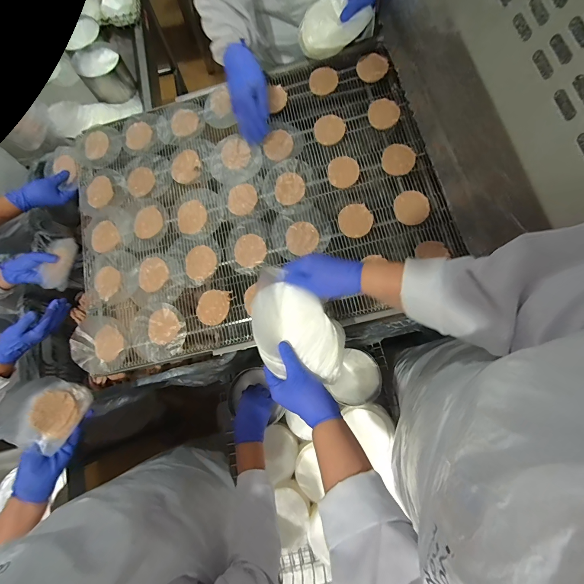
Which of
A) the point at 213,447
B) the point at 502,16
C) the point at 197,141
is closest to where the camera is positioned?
the point at 502,16

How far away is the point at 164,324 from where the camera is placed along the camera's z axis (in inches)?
24.51

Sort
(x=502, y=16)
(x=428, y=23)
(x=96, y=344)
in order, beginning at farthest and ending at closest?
(x=96, y=344) > (x=428, y=23) > (x=502, y=16)

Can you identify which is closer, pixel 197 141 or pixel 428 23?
pixel 428 23

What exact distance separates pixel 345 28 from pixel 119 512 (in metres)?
0.970

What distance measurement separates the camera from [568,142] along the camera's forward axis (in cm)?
34.3

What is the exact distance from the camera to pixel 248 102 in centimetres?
60.8

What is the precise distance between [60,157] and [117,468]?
1067 mm

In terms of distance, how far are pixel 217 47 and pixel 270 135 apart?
0.660 ft

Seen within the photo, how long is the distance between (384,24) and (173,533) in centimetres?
104.5

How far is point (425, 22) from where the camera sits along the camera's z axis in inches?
19.71

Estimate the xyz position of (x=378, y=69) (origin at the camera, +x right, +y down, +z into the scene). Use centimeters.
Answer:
(19.1, -49.1, 67.0)

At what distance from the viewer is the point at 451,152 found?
0.507 m

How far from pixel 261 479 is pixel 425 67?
0.824 meters

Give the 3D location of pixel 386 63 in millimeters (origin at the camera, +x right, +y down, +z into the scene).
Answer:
(210, -509, 675)

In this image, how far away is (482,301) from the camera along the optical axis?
354 millimetres

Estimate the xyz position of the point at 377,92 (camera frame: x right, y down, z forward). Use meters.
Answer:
(0.192, -0.446, 0.677)

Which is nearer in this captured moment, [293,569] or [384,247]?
[384,247]

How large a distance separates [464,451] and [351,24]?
30.73 inches

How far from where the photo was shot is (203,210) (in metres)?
0.669

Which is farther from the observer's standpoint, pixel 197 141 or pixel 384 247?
pixel 197 141

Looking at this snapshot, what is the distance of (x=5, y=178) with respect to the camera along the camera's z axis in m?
0.853

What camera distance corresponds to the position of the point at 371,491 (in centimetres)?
35.1
